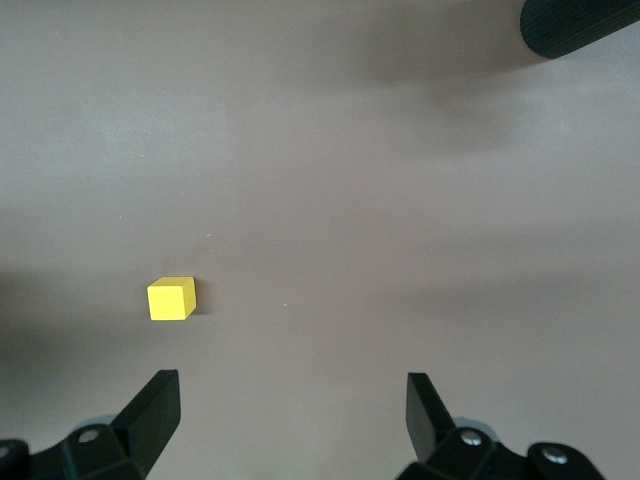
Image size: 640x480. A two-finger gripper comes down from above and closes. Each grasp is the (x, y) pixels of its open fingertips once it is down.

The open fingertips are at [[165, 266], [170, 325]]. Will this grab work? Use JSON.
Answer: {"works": true}

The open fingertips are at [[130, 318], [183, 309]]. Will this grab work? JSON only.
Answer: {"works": false, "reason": "finger_hits_object"}

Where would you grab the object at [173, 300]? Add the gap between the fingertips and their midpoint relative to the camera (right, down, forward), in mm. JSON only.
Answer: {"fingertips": [[160, 270], [189, 321]], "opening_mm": 85, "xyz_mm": [-212, 79, 556]}

